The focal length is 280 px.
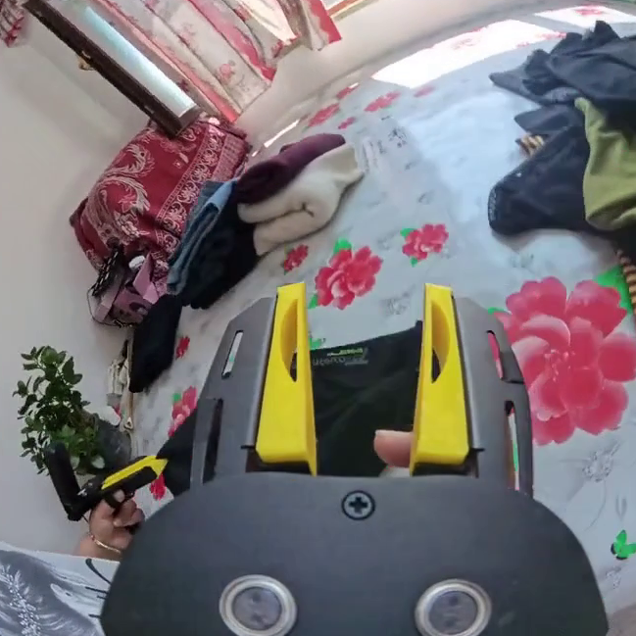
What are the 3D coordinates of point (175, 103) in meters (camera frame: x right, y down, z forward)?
(-0.777, -1.081, 1.065)

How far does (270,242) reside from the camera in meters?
0.67

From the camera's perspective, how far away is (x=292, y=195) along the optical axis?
0.55m

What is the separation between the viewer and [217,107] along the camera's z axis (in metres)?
1.22

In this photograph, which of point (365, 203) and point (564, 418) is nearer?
point (564, 418)

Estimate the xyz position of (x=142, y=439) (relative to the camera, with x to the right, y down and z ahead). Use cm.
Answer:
(-55.8, 39.0, 74.2)

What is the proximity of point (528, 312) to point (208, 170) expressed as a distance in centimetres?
141.8

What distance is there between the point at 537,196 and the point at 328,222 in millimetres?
426

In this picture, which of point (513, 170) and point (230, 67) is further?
point (230, 67)

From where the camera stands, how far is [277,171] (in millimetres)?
528

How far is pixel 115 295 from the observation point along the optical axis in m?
1.00

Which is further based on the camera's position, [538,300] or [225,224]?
[225,224]

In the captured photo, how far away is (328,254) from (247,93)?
1.33 metres

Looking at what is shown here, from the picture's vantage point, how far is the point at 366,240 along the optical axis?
492 mm

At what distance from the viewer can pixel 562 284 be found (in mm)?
241

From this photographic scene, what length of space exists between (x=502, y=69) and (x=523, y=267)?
71.8cm

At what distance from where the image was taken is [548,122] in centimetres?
29.5
